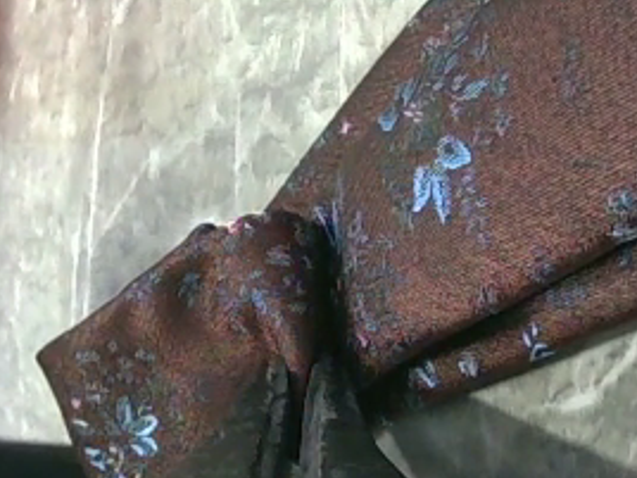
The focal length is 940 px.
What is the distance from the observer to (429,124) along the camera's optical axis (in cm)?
11.9

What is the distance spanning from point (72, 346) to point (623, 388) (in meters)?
0.11

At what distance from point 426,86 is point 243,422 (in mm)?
48

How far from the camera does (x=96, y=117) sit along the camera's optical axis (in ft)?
0.88

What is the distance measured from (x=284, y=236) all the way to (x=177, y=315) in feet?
0.09

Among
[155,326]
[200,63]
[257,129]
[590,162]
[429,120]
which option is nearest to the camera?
[590,162]

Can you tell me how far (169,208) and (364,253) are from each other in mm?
100

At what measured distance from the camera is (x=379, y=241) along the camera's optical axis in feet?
0.43

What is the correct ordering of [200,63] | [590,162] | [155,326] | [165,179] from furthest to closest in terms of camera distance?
[165,179], [200,63], [155,326], [590,162]

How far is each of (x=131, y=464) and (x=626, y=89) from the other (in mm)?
112

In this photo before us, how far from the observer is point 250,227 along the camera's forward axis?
14.6 cm

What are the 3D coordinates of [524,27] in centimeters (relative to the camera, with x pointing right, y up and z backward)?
(2.3, 2.3, -10.4)

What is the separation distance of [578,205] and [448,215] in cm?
2.1

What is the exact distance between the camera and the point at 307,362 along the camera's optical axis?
0.14 m

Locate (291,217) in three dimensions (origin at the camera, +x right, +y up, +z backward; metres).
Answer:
(-0.004, 0.003, -0.146)

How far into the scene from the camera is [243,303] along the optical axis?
14.5cm

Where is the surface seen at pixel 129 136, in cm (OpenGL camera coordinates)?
(-4.9, 2.6, -24.5)

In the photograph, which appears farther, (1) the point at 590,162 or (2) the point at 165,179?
(2) the point at 165,179

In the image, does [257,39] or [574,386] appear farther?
[257,39]

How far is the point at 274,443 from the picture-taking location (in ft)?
0.35

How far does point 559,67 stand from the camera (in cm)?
10.0

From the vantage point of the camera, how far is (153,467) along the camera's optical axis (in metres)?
0.16
